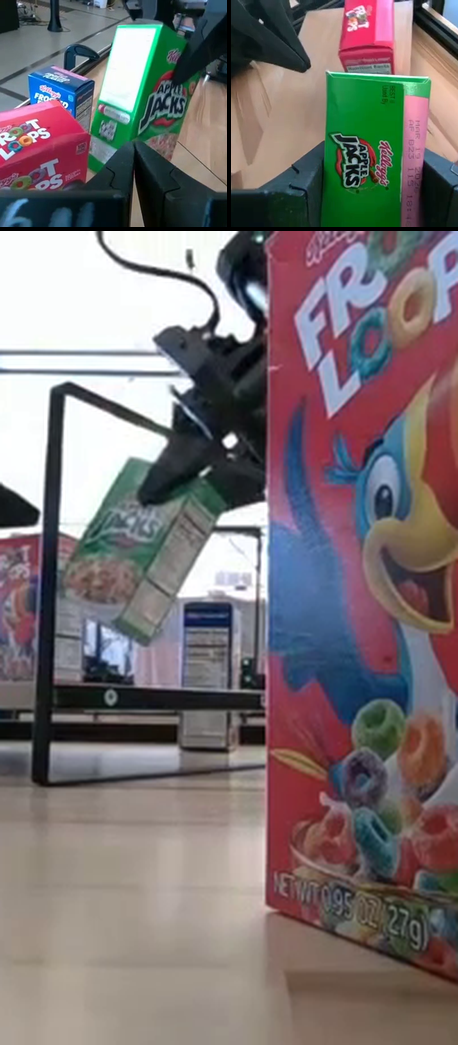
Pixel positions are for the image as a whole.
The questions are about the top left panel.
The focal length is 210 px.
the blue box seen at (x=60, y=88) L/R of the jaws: Left.
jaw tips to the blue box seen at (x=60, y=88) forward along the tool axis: 14.0 cm.
